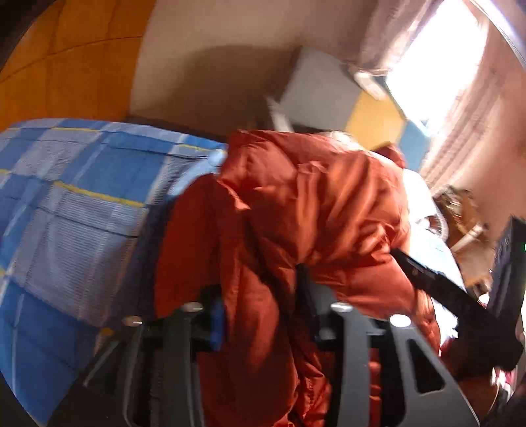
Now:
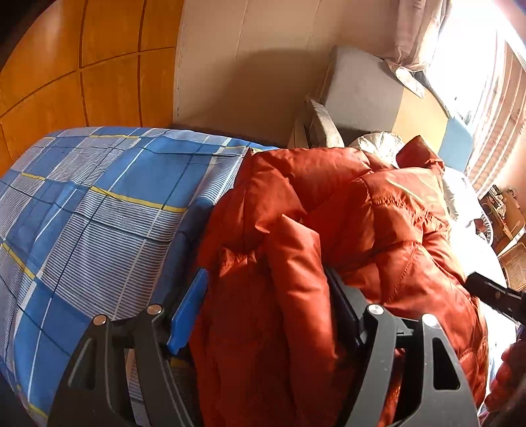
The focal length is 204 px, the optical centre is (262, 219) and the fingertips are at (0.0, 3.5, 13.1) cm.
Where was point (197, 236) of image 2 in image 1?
[153, 228]
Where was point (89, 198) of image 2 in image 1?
[52, 193]
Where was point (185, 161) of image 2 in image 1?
[141, 157]
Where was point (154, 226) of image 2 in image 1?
[114, 220]
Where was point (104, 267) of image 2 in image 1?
[70, 260]
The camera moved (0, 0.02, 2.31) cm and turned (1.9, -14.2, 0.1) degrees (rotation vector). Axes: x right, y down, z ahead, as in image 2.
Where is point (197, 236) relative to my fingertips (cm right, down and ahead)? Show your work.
Match in image 1: (153, 228)
Lens distortion: too large to triangulate
Depth by eye ≈ 19.8 cm
Right of the camera ≈ -6.6 cm
Down from the camera ≈ 1.7 cm
From the fingertips = (right, down, depth) − fingertips = (-6.6, 1.7, 19.8) − (0.0, 3.5, 13.1) = (-6.6, -1.8, 6.7) cm
Between the fingers? no
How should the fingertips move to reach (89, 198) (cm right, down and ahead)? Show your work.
Match in image 1: (52, 193)
Lens distortion: too large to triangulate
Depth by eye ≈ 20.2 cm
Right of the camera ≈ -23.9 cm
Down from the camera ≈ -3.0 cm
From the fingertips = (right, down, depth) − fingertips = (-23.9, -3.0, 20.2) − (0.0, 3.5, 13.1) = (-23.9, -6.5, 7.1) cm
Between the fingers? no
